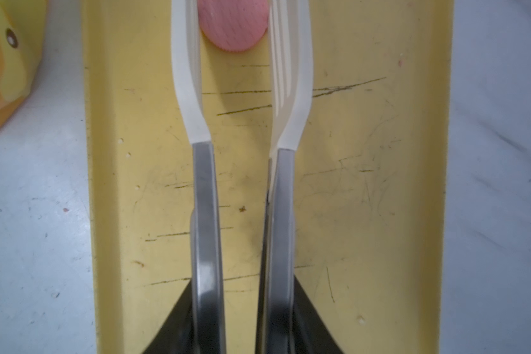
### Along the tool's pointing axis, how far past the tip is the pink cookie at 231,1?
3.4 inches

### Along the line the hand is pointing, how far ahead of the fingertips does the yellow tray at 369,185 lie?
2.5 inches

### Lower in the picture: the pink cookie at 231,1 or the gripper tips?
the gripper tips

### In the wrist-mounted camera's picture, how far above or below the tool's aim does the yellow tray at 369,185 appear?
0.4 inches up

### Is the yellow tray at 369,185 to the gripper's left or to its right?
right

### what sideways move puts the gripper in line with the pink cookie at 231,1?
0.3 inches to the left

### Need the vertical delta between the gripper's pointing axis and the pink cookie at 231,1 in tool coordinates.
4.3 inches up

